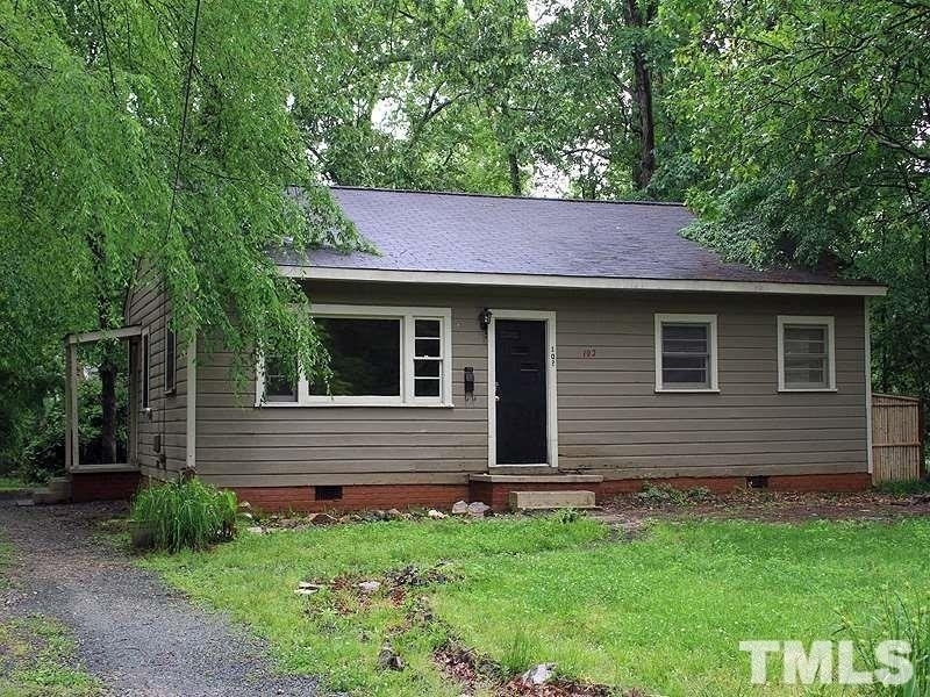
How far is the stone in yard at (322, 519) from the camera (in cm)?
1077.3
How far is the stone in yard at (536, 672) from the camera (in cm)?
471.5
